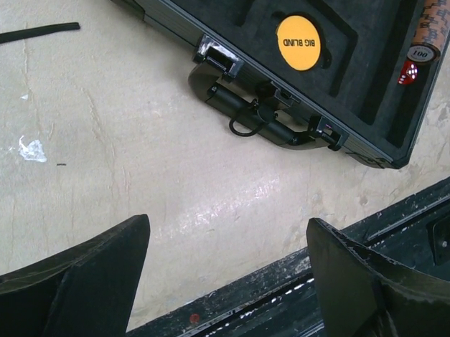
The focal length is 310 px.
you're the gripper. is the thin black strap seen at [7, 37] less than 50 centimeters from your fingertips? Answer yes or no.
Yes.
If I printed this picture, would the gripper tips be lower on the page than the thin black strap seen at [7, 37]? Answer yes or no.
Yes.
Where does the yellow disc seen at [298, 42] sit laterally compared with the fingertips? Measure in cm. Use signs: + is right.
+5.6
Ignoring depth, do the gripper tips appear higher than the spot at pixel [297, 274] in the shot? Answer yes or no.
Yes.
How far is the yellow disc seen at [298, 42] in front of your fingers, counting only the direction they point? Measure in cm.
18.5
